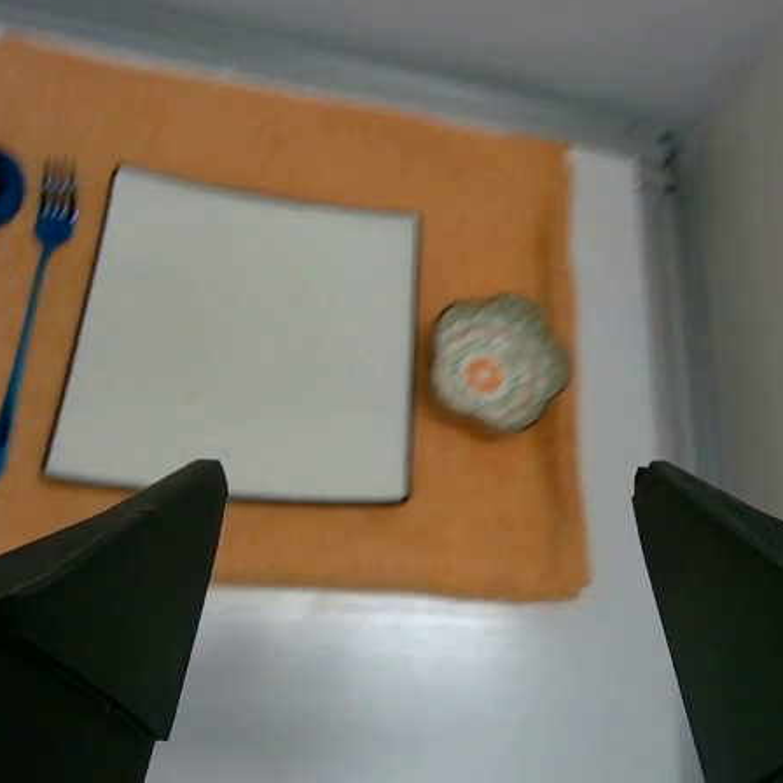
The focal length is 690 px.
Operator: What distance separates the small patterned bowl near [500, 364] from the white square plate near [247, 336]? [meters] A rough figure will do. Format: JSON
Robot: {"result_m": 0.18}
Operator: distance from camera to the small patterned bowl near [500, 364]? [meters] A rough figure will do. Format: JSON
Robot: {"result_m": 0.50}
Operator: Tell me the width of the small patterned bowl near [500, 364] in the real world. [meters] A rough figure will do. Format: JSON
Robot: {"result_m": 0.10}
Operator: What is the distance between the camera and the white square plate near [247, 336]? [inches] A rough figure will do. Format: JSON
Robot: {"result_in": 18}
